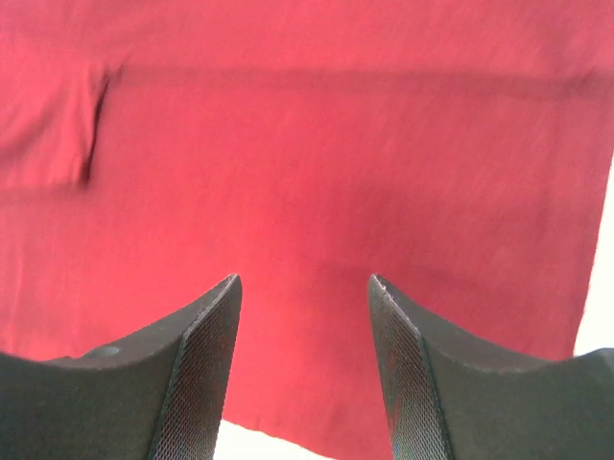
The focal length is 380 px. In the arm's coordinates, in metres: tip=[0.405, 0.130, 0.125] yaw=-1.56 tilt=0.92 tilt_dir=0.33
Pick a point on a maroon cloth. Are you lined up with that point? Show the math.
Maroon cloth: pixel (303, 148)
Spot straight below the gripper: (369, 260)
Offset right in the picture ~ -0.046 m
Offset up in the picture ~ 0.078 m
Picture right, in the arm's axes = (cos(yaw), sin(yaw)) = (cos(-1.56), sin(-1.56)) = (0.011, -1.000)
Picture up, in the arm's axes = (-sin(yaw), cos(yaw)) = (1.000, 0.011)
Move = offset right * picture right + offset up * picture up = -0.046 * (0.011, -1.000) + 0.078 * (1.000, 0.011) = (0.077, 0.047) m
Target = tip + move = (0.405, 0.130) + (0.077, 0.047) = (0.482, 0.177) m
Length of the move = sqrt(0.077**2 + 0.047**2) = 0.090 m
Lined up (within 0.02 m)? 0.090 >= 0.02, so no
